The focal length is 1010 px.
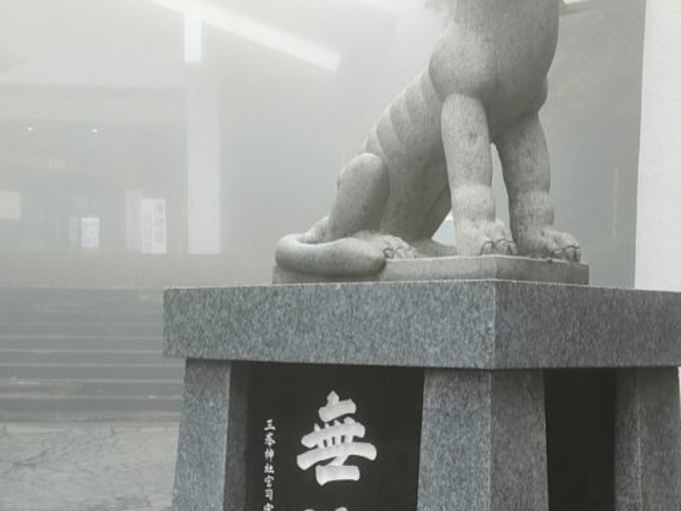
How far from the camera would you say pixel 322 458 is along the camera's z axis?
2.71 metres

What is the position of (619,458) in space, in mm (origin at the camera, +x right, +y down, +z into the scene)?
(753, 551, 2680)

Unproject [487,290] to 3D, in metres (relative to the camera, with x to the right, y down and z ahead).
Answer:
(0.32, 0.08, 2.19)

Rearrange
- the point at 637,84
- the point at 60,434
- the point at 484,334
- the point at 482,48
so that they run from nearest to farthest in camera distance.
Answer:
the point at 484,334
the point at 482,48
the point at 60,434
the point at 637,84

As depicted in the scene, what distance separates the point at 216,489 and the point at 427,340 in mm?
891

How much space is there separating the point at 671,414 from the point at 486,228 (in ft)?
2.62

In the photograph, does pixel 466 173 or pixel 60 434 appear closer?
pixel 466 173

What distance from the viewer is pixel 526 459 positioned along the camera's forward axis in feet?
7.63

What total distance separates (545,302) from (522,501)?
18.2 inches

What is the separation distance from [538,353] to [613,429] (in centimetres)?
57

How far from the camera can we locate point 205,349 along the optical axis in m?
2.95

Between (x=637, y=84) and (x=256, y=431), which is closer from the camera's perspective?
(x=256, y=431)

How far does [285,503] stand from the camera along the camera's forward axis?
112 inches

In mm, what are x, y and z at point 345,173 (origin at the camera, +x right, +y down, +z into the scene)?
(15, -242, 2981)

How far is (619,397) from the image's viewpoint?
268 cm

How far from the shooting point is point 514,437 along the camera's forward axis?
7.53 ft

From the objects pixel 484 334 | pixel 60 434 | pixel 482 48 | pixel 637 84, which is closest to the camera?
pixel 484 334

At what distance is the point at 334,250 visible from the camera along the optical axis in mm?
2777

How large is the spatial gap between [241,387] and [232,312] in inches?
9.0

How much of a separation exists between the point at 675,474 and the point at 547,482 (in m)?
0.56

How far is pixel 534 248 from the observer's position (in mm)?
2751

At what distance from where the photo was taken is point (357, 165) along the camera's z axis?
116 inches

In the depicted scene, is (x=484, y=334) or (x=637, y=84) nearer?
(x=484, y=334)
